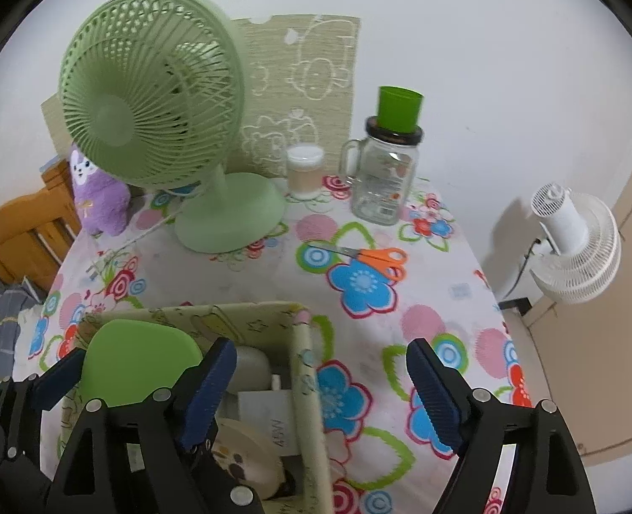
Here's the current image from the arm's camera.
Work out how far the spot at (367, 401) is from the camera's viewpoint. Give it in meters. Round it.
0.21
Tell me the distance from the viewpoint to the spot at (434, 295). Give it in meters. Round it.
0.29
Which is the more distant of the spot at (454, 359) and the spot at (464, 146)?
spot at (464, 146)
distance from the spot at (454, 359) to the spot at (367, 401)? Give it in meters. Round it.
0.11
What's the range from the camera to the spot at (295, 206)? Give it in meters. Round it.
0.39
